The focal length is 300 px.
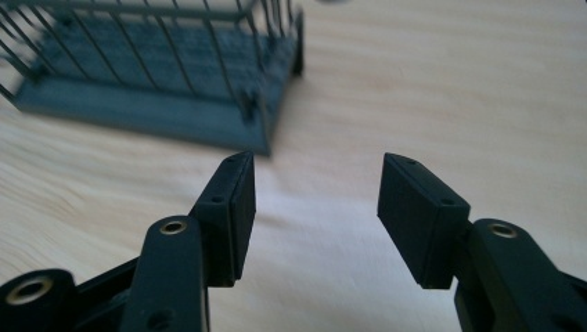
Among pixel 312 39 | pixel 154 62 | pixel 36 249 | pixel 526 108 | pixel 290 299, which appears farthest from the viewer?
pixel 312 39

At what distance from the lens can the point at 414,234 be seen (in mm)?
85

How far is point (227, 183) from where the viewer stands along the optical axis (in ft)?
0.28

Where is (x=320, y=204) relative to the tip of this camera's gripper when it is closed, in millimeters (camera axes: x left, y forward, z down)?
(-11, 97, 18)

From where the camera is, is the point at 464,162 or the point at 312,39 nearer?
the point at 464,162

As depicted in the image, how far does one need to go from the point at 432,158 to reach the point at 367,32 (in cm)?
15.6

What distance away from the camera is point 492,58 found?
0.858 feet

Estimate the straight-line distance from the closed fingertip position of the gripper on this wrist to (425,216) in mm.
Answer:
42

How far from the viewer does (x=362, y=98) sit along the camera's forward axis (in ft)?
0.81

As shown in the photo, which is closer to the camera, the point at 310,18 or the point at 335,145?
the point at 335,145

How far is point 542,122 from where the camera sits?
218mm

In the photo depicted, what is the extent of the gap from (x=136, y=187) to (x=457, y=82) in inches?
10.51

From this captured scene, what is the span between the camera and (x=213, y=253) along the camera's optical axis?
79 mm

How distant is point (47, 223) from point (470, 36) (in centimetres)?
38.2

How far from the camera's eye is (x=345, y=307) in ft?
0.55

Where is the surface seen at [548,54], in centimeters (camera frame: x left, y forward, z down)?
(-22.4, 26.0, -9.8)

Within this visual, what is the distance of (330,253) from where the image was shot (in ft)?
0.62

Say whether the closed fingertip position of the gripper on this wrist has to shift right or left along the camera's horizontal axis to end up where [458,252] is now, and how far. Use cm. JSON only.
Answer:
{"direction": "right", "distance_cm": 3.3}

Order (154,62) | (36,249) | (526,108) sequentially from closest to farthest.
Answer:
(36,249) < (526,108) < (154,62)

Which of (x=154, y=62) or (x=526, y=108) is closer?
(x=526, y=108)

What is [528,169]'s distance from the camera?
0.20 m

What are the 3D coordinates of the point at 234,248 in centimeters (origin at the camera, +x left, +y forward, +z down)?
(1.5, 8.0, 2.2)

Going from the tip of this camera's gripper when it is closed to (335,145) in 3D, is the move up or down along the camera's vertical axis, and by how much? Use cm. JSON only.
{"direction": "up", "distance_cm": 2.4}

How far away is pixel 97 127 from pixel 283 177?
0.17 meters

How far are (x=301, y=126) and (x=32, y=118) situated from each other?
0.24 meters

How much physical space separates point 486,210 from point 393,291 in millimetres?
80

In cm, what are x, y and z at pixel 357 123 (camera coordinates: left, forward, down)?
(-5.1, 23.5, -3.4)
